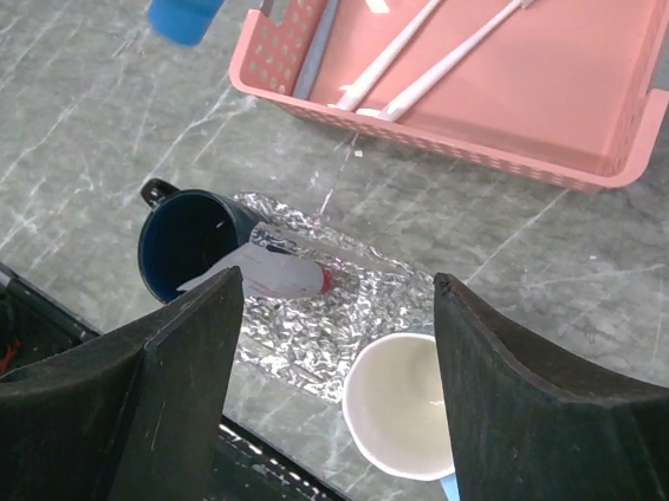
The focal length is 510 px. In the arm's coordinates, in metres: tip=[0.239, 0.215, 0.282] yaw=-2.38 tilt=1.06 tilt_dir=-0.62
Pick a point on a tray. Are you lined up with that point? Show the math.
Tray: at (317, 330)
Where the gripper would land if lowered vertically: (459, 290)
Gap right in the image ~ -0.119 m
Gap up in the image ~ -0.033 m
Image right, in the arm's axes = (cos(yaw), sin(yaw)) = (cos(-2.38), sin(-2.38)) = (-0.724, -0.690)
Image up, in the arm's axes = (-sin(yaw), cos(yaw)) = (0.690, -0.724)
Move = gap right * image right + gap up * image up = -0.119 * (-0.724, -0.690) + (-0.033) * (0.690, -0.724) = (0.063, 0.106) m
Goal = tip + move = (0.239, 0.215) + (0.063, 0.106) = (0.302, 0.321) m
Length of the move = sqrt(0.063**2 + 0.106**2) = 0.123 m
Lined up (within 0.02 m)? 0.123 >= 0.02, so no
